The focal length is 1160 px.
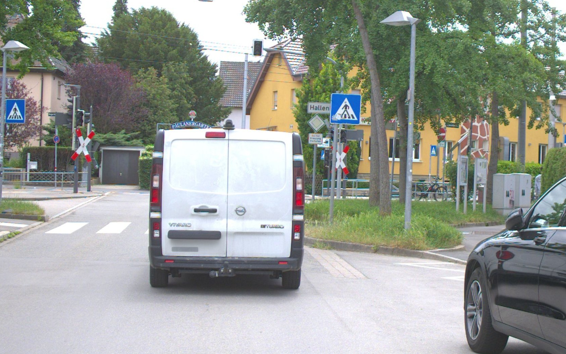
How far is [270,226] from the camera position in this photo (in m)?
13.2

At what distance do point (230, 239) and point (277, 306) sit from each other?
0.96 meters

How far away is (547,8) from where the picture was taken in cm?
3938

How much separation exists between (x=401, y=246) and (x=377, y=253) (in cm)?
44

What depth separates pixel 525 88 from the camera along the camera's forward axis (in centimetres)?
3543

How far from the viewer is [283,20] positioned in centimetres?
2309

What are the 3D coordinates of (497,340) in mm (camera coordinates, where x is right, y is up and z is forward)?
(1734, -1310, 9368)

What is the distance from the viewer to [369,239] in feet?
68.7

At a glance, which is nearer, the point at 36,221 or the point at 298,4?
the point at 298,4

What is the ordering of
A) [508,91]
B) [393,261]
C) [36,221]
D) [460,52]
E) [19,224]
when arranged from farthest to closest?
[508,91] → [460,52] → [36,221] → [19,224] → [393,261]

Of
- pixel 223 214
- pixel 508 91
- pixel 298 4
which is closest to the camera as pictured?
pixel 223 214

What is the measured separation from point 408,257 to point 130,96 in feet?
194

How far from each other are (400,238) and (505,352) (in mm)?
11251

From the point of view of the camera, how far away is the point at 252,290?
14.1 metres

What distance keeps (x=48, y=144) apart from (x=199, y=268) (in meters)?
66.5

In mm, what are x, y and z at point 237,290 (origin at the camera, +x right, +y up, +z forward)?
(-555, -1371, 14064)

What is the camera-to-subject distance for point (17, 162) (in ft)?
240

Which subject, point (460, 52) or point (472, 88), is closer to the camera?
point (460, 52)

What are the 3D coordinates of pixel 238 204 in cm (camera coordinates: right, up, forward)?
(-51, -32, 1317)

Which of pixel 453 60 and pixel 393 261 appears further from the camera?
pixel 453 60

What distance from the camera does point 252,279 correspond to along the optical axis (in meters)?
15.3

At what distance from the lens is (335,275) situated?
16230mm

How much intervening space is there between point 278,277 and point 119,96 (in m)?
65.3
